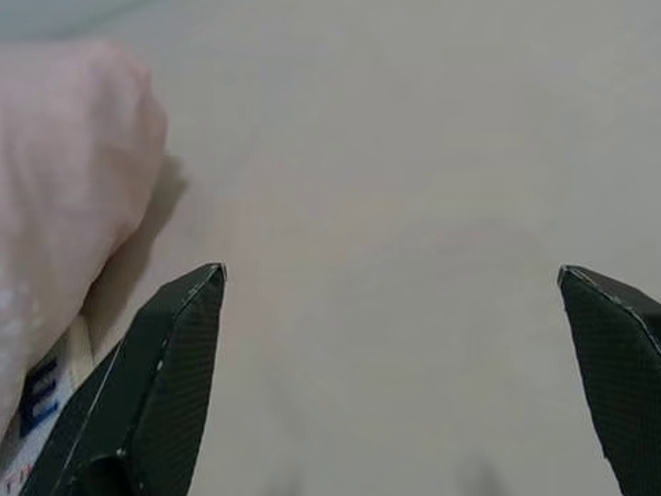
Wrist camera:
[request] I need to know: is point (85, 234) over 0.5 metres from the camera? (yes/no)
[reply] no
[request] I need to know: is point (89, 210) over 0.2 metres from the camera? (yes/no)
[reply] yes
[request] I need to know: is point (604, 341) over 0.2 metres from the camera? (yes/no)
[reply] no
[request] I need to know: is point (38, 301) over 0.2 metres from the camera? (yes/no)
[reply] yes
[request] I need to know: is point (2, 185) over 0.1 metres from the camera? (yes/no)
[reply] yes
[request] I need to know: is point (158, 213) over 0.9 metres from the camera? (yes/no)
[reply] no
